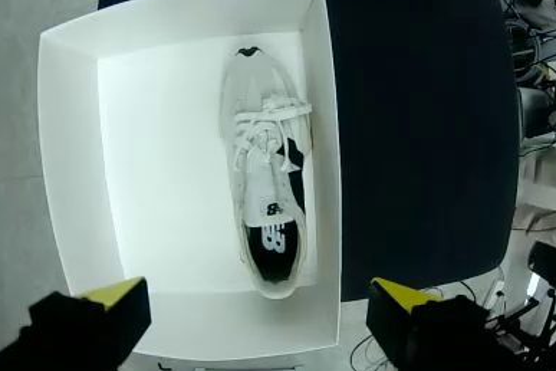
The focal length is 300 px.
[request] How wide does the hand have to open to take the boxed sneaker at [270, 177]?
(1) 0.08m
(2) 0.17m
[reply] 1
